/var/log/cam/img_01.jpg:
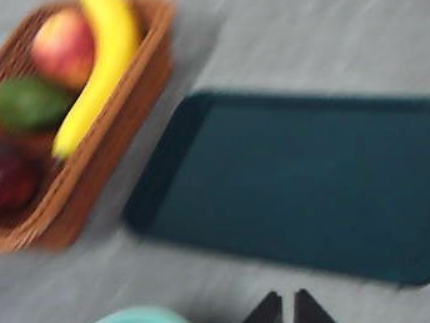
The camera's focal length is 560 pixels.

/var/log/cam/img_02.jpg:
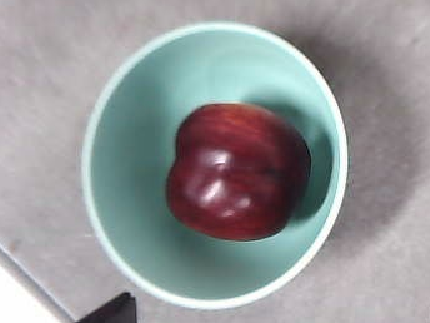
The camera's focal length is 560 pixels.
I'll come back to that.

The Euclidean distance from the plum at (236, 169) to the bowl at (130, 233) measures 0.069m.
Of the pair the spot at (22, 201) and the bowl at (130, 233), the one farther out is the spot at (22, 201).
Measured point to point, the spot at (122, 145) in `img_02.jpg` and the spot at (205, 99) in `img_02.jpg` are 0.047m apart.
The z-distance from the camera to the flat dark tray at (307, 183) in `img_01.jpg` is 0.435m.
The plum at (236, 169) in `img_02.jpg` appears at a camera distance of 0.234m.
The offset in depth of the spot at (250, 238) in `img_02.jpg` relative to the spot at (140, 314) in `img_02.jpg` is -0.063m.
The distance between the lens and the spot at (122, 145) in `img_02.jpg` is 0.282m.
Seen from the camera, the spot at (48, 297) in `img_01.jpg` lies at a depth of 0.479m.
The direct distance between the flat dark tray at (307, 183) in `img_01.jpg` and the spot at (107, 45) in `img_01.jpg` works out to 0.238m.
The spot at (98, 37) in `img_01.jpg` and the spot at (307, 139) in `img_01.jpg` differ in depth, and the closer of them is the spot at (307, 139) in `img_01.jpg`.
